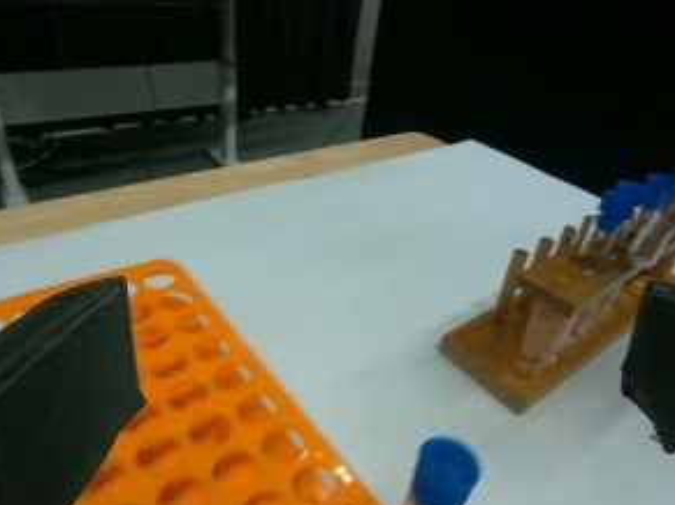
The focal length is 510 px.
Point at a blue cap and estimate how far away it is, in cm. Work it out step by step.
Location: (448, 471)
Edges: (417, 473), (471, 486)
Size in the image = √((471 - 417)² + (486 - 473)²) = 56 px
Real size ≈ 1.4 cm
Distance from the camera = focal length × real size / size in the image = 510 × 1.4 / 56 = 12.8 cm
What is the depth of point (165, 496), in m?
0.191
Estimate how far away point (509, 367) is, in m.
0.316
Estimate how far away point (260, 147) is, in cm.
218.8
